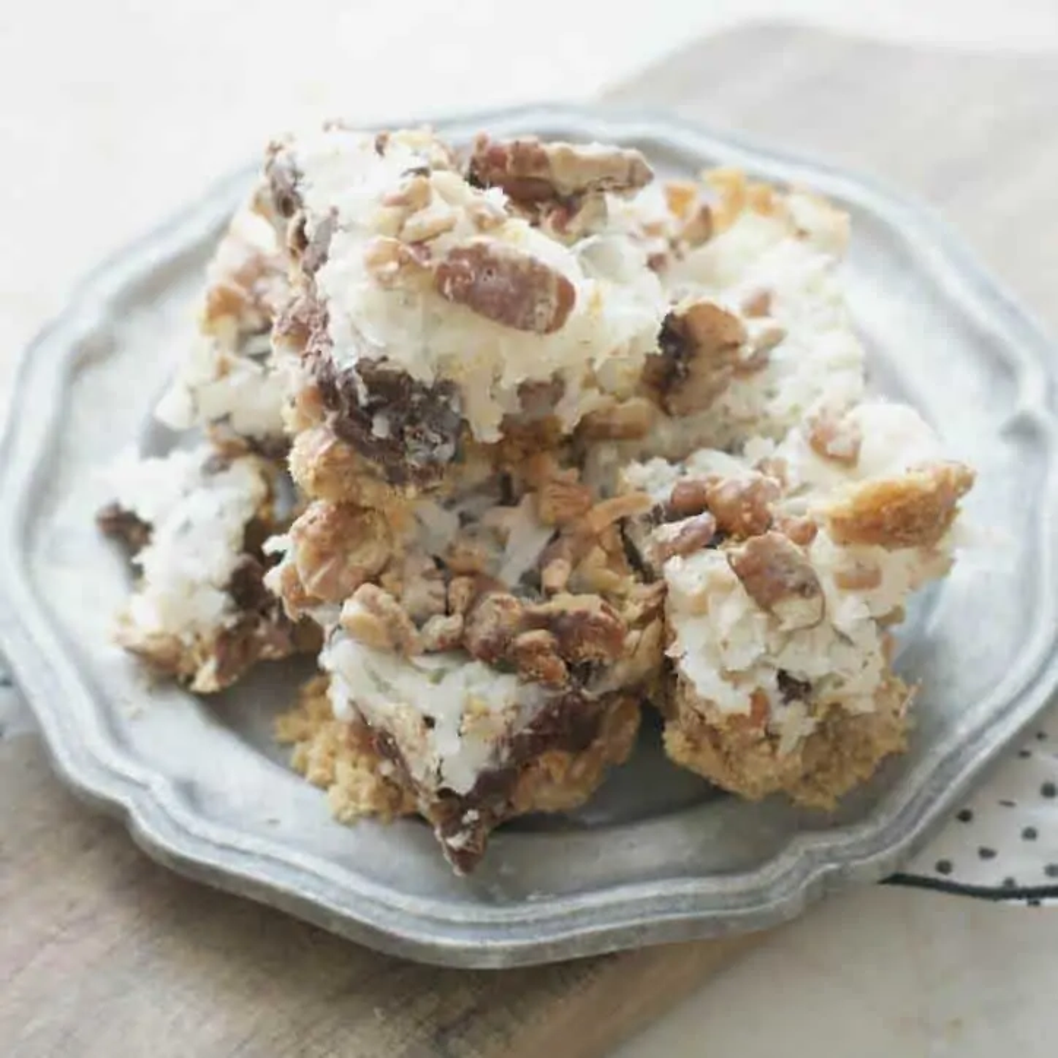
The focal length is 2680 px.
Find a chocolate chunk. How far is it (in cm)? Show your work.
Location: (393, 418)
Edge pixels: (316, 371), (456, 456)
Apparent size = √((456 − 316)² + (456 − 371)²) = 164 px
True size ≈ 2.3 cm
Distance from the camera = focal length × true size ÷ apparent size = 2680 × 2.3 ÷ 164 = 37.6 cm
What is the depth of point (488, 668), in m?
0.378
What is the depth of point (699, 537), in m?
0.380
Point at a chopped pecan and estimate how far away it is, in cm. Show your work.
Location: (554, 168)
Edge pixels: (468, 165), (652, 174)
Apparent size = √((652 − 468)² + (174 − 165)²) = 184 px
True size ≈ 2.7 cm
Distance from the camera = focal length × true size ÷ apparent size = 2680 × 2.7 ÷ 184 = 39.3 cm
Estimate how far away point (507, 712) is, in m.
0.376
